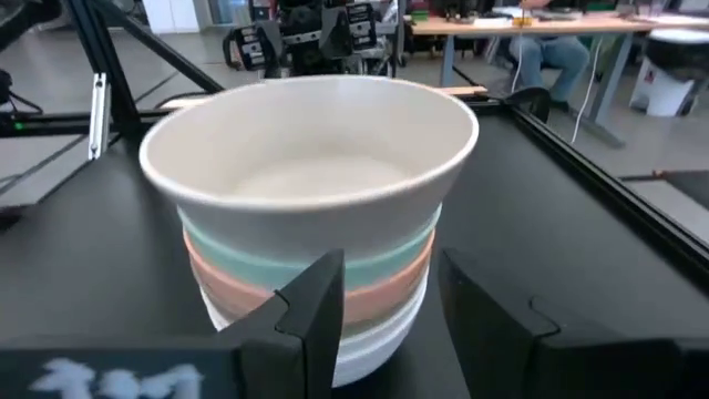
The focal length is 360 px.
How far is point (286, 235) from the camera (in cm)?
14.1
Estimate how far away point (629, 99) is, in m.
3.31
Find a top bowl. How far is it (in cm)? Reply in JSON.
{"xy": [306, 165], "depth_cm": 27.7}
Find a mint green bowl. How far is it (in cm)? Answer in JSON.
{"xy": [259, 272], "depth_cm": 16.0}
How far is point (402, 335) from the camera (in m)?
0.22
